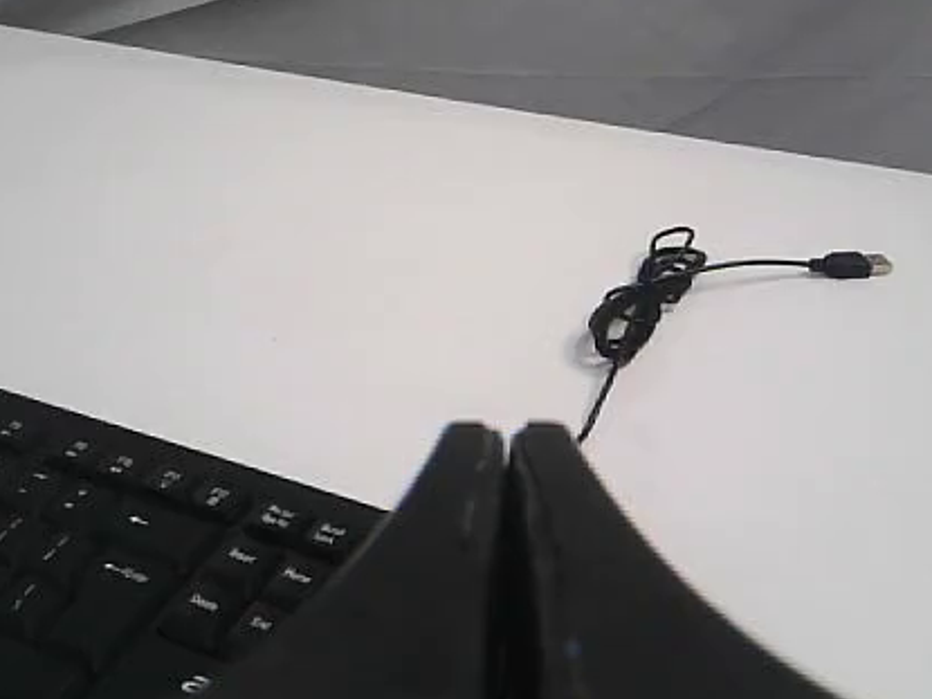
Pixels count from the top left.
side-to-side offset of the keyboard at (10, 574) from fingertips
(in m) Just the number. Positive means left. 0.144
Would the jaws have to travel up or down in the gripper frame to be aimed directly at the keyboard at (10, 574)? down
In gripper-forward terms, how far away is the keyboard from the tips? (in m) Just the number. 0.181
